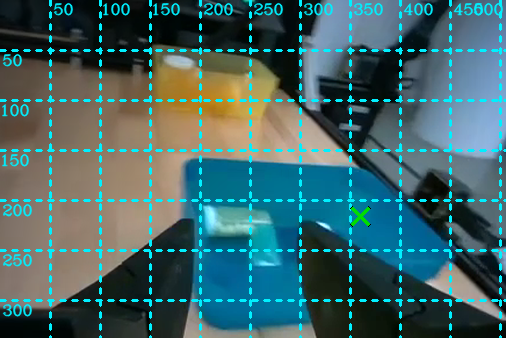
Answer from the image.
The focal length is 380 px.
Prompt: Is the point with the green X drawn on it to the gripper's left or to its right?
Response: Right.

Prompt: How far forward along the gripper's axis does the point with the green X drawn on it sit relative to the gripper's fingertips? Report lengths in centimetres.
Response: ~22.7 centimeters.

